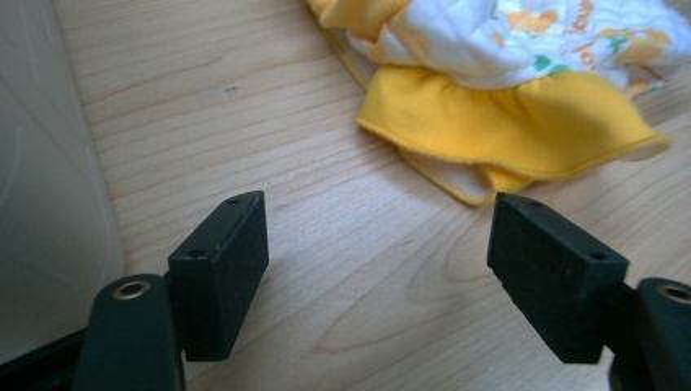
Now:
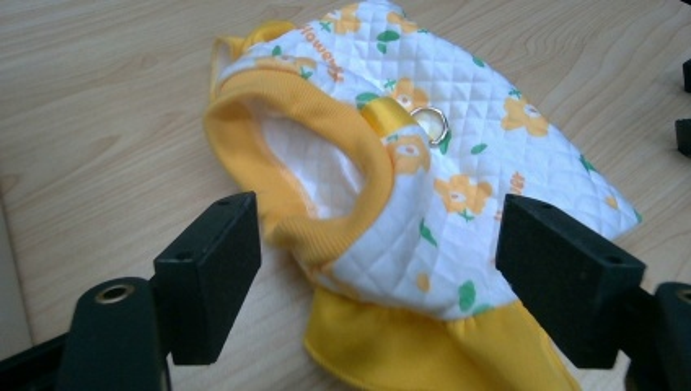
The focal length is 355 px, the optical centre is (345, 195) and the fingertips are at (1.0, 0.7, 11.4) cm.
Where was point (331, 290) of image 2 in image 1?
[395, 63]
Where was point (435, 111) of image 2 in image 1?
out of view
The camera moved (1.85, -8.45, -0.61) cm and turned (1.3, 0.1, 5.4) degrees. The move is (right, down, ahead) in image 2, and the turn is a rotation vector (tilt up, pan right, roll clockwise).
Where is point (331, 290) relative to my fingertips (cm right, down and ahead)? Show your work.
In image 1: (395, 63)
Lens distortion: small
With the camera's turn undone = (395, 63) rotated by (-1.3, -0.1, -5.4) degrees = (382, 68)
Disparity in y = 68 − 290 = -222 px
Pixels from centre = 68 − 195 = -127 px
Depth = (focal length × move down − pixels from centre × move ahead) ÷ disparity = (355 × (-8.45) − (-127) × (-0.61)) ÷ (-222) = (-2999.75 − 77.47) ÷ (-222) = -3077.22 ÷ (-222) = 13.9 cm
Right of the camera = (x − centre x) × depth ÷ focal length = (331 − 345) × 13.9 ÷ 355 = -0.5 cm
Down from the camera = (y − centre y) × depth ÷ focal length = (290 − 195) × 13.9 ÷ 355 = 3.7 cm
From the fingertips = (right, down, depth) − fingertips = (-0.5, 3.7, 13.9) − (1.0, 0.7, 11.4) = (-1.5, 3.0, 2.5) cm
If I closed now, would that point be between the fingertips? no
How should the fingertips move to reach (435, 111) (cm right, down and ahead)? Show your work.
In image 1: out of view, so can't triangulate
Depth by eye ≈ 20.1 cm
Right of the camera = (x − centre x) × depth ÷ focal length = (435 − 345) × 20.1 ÷ 355 = 5.1 cm
Down from the camera = (y − centre y) × depth ÷ focal length = (111 − 195) × 20.1 ÷ 355 = -4.8 cm
From the fingertips = (right, down, depth) − fingertips = (5.1, -4.8, 20.1) − (1.0, 0.7, 11.4) = (4.1, -5.5, 8.7) cm
If I closed now, would that point be between the fingertips? no
